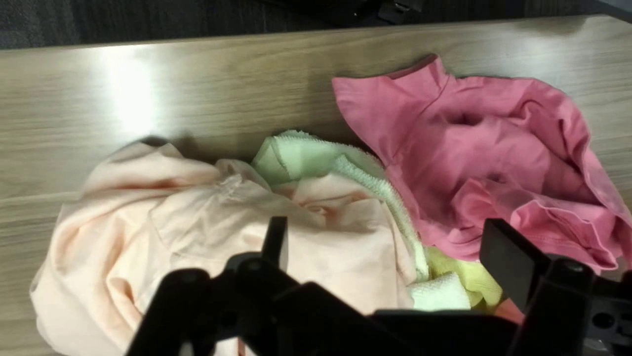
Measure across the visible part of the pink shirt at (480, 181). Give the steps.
True size ~ 15.2 cm
Endpoints: (473, 260), (491, 77)
Size in the image = sqrt((491 - 473)**2 + (260 - 77)**2) = 184 px
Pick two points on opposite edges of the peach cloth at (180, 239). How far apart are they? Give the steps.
True size ~ 24.9 cm
Endpoints: (43, 262), (386, 206)
Size in the image = sqrt((386 - 43)**2 + (262 - 206)**2) = 348 px
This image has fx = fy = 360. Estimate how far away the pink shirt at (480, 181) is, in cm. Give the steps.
Distance from the camera = focal length * true size / size in the image = 360 * 15.2 / 184 = 29.7 cm
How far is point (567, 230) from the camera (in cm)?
27.5
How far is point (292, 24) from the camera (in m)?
0.980
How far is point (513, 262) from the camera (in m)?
0.134
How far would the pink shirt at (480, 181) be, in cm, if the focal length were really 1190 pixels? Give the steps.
Distance from the camera = focal length * true size / size in the image = 1190 * 15.2 / 184 = 98.3 cm
